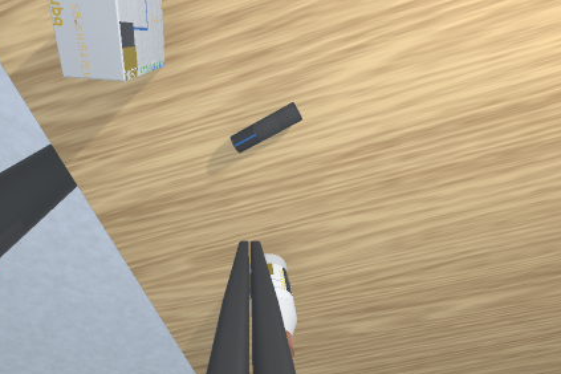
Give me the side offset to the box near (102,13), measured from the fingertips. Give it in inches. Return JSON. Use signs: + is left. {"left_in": 3.0}
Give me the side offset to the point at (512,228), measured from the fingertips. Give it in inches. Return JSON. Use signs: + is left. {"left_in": -11.8}
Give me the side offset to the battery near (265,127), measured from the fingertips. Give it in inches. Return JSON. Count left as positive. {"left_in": -0.6}
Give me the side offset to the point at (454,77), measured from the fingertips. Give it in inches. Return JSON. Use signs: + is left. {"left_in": -7.1}
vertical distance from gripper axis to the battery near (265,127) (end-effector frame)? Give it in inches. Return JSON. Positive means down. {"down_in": -0.3}
